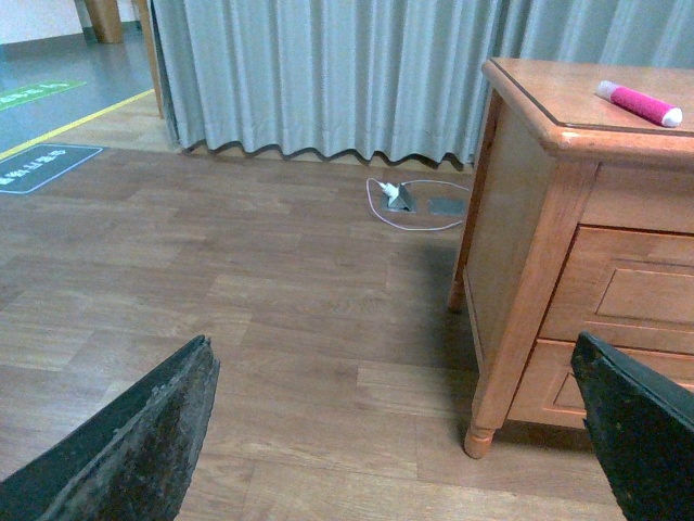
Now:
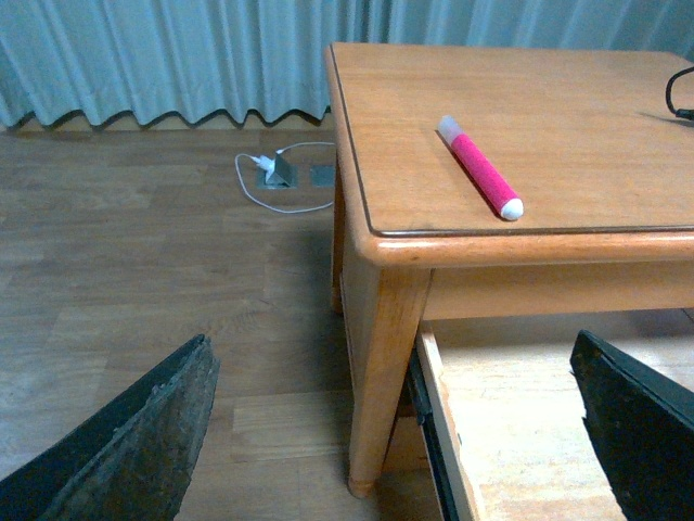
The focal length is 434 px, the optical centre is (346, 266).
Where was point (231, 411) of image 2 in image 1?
[355, 370]
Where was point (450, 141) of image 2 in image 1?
[609, 94]
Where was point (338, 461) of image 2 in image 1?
[453, 425]
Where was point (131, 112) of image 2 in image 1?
[278, 145]
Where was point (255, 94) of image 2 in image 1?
[383, 138]
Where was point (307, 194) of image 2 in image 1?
[425, 218]
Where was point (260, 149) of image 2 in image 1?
[384, 181]
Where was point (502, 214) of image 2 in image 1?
[663, 121]
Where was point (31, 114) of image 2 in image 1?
[202, 141]
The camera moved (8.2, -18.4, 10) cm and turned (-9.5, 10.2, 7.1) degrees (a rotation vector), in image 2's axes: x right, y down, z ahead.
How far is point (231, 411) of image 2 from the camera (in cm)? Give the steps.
Match in image 1: (355, 370)
Lens distortion: small
Corrected for the turn = (355, 370) rotated by (9.5, -10.2, -7.1) degrees = (286, 300)
Parallax in y = 300 - 411 = -111 px
Pixels from centre = 300 - 266 = 34 px
Depth = (focal length × move down - pixels from centre × move ahead) / parallax = (434 × (-18.4) - 34 × 10) / (-111) = (-7985.6 - 340) / (-111) = -8325.6 / (-111) = 75.0 cm
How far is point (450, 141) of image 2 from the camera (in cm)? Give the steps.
Match in image 1: (609, 94)
Lens distortion: small
Corrected for the turn = (609, 94) rotated by (9.5, -10.2, -7.1) degrees = (503, -4)
Parallax in y = -4 - 141 = -145 px
Pixels from centre = -4 - 266 = -270 px
Depth = (focal length × move down - pixels from centre × move ahead) / parallax = (434 × (-18.4) - (-270) × 10) / (-145) = (-7985.6 - (-2700)) / (-145) = -5285.6 / (-145) = 36.5 cm
